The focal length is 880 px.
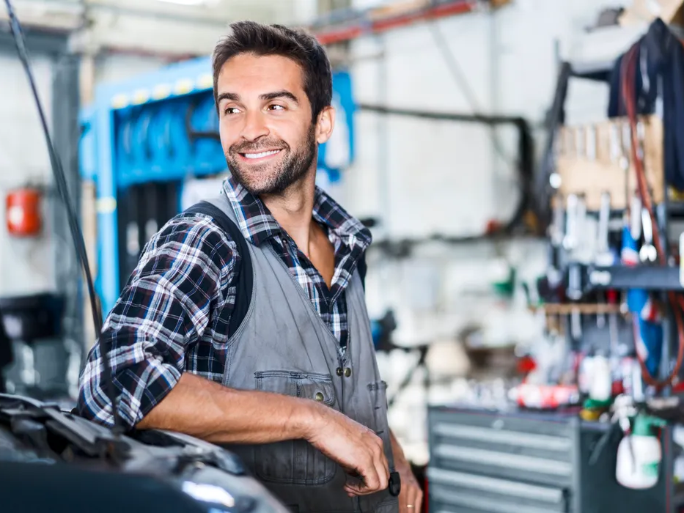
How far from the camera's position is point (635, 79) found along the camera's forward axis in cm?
329

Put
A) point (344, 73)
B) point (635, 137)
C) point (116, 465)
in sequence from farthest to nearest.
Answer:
point (344, 73) > point (635, 137) > point (116, 465)

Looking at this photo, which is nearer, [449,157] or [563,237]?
[563,237]

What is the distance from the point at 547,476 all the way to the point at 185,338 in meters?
1.96

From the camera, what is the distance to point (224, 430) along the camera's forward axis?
1232 mm

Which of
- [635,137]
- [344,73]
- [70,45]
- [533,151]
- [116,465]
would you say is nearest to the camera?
[116,465]

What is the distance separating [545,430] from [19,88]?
7.12 metres

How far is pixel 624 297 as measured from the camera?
11.6 feet

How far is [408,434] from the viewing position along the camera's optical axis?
22.5 feet

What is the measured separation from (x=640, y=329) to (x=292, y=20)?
7.19 meters

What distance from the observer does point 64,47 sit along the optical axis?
8.78 metres

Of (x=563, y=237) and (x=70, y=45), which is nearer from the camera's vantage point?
(x=563, y=237)

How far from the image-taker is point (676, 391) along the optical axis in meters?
3.32

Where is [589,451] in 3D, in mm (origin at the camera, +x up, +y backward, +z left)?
(-633, -2850, -801)

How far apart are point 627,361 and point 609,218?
0.57 m

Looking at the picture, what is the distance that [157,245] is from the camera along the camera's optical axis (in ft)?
4.40

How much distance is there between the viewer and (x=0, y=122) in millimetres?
8445

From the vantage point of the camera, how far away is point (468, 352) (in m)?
7.46

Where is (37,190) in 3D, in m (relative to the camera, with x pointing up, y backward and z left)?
(0.64, -8.58, 2.95)

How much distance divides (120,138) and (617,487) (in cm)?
342

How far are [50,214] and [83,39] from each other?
1761 mm

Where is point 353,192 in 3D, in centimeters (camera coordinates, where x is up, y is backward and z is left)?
(67, -915, -12)

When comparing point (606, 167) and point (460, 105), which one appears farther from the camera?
point (460, 105)
